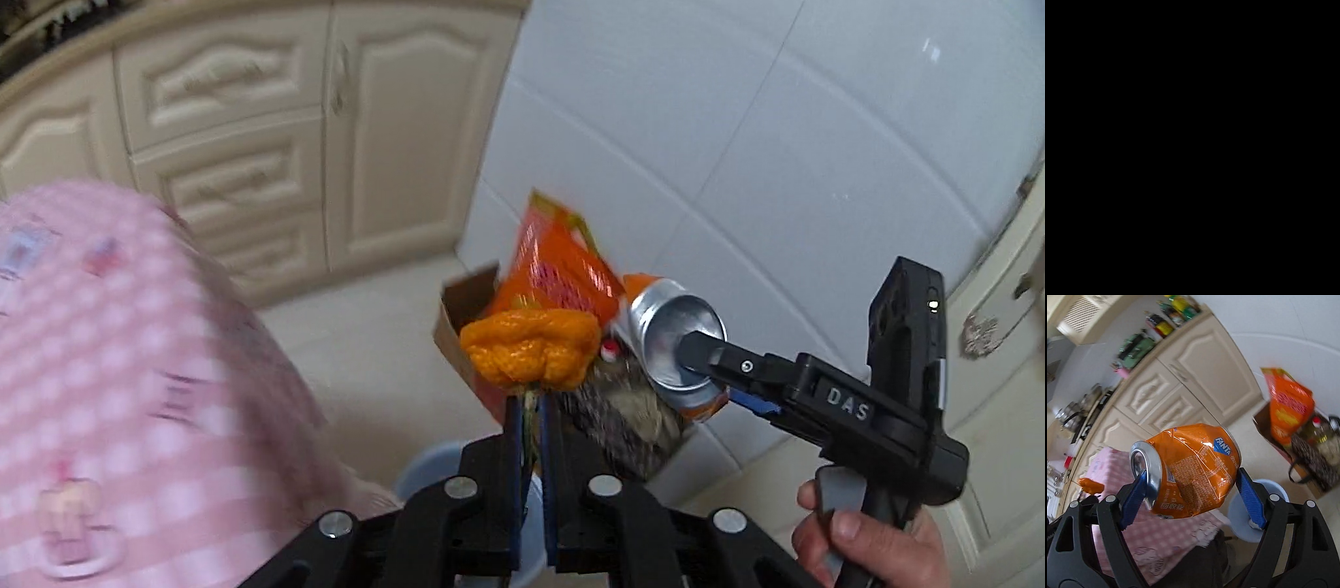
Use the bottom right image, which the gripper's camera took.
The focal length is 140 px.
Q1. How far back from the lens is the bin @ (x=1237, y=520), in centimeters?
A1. 50.0 cm

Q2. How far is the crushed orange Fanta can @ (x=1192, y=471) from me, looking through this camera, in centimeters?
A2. 10.9 cm

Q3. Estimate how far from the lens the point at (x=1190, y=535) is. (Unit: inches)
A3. 10.8 in

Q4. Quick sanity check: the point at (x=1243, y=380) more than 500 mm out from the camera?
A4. yes

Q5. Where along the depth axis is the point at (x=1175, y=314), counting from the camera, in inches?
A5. 22.3 in

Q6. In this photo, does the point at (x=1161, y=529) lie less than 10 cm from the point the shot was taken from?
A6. no

